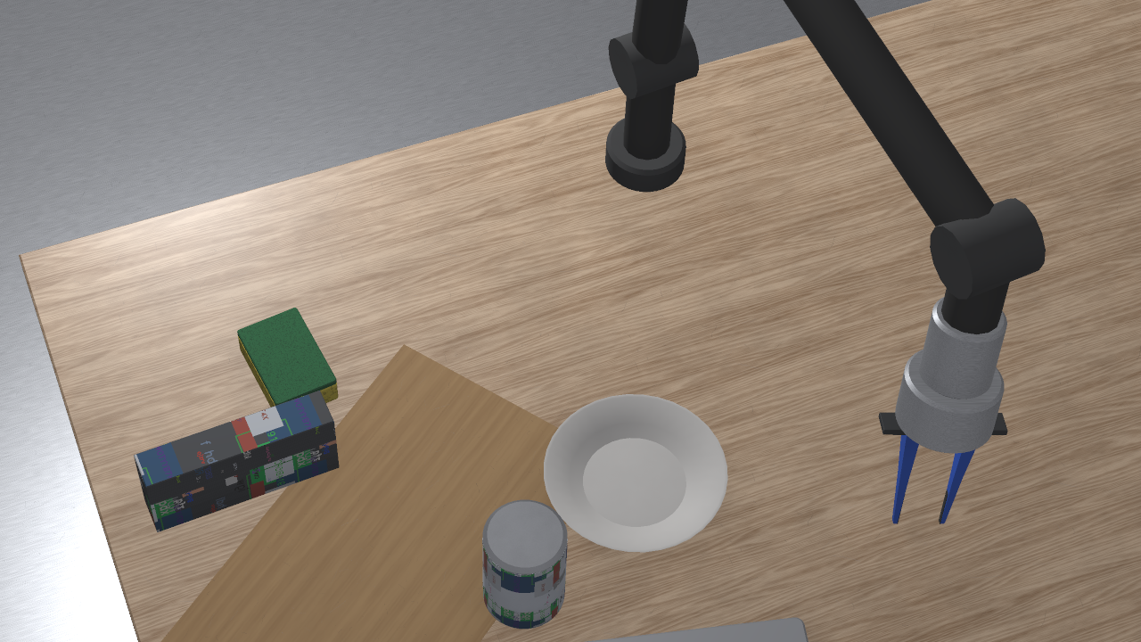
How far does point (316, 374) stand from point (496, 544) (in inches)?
11.62

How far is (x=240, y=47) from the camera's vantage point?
3.649m

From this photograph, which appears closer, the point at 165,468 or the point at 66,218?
the point at 165,468

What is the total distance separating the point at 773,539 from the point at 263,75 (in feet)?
5.792

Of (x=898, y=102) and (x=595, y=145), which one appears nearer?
(x=898, y=102)

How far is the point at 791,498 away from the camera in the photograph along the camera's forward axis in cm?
212.3

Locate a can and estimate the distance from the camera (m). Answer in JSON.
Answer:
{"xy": [524, 563], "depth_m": 1.951}

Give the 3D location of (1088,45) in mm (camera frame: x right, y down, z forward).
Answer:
(562, -298, 2461)

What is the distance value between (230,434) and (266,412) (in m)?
0.039

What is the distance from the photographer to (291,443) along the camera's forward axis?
2.062 meters

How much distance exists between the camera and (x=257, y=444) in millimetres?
2046

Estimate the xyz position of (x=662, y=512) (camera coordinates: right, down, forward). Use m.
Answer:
(0.086, 0.177, 2.107)

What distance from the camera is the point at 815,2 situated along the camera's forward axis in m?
1.848

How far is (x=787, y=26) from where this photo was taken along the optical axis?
370.8cm

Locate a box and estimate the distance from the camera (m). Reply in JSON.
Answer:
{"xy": [237, 461], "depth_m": 2.047}

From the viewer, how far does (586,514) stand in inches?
82.58

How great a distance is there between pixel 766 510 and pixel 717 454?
69mm

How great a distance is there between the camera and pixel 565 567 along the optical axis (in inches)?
78.78

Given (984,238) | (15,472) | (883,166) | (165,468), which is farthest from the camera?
(15,472)
